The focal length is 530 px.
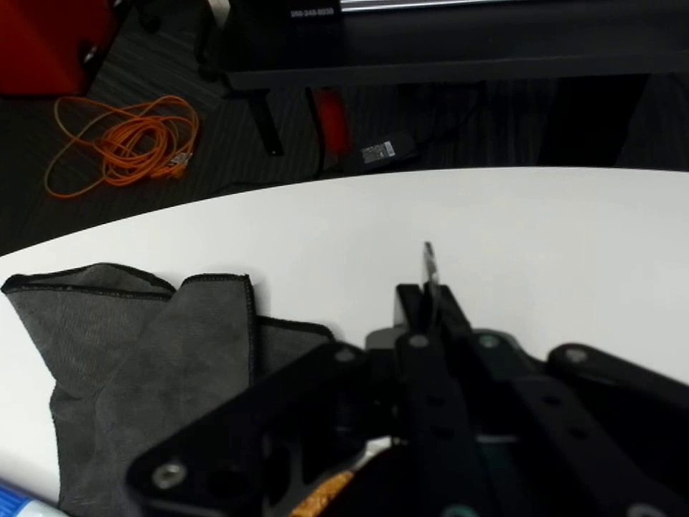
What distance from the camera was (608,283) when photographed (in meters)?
0.341

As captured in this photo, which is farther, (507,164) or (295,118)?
(295,118)

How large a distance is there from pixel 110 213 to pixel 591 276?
1.341 meters

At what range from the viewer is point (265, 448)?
0.093 meters

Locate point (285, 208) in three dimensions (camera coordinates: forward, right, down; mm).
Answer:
(406, -46, -39)

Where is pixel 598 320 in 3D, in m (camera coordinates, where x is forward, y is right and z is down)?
(0.331, 0.156, 0.038)

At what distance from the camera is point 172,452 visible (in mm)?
89

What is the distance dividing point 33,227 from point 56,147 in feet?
0.957

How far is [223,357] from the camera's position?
0.326m

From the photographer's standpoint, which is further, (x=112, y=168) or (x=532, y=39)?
(x=112, y=168)

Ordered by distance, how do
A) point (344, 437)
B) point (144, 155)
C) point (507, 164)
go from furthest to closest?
point (144, 155) > point (507, 164) > point (344, 437)

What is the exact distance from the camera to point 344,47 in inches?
14.06

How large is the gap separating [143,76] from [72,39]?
0.236 meters

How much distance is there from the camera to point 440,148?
1.396m

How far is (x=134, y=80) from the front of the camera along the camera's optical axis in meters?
1.678

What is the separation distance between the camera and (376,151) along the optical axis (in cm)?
140.4

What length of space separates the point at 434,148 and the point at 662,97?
54.1 cm

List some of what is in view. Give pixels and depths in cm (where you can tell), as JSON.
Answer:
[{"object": "coiled orange cord", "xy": [130, 146]}, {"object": "floor", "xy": [23, 161], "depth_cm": 155.9}]
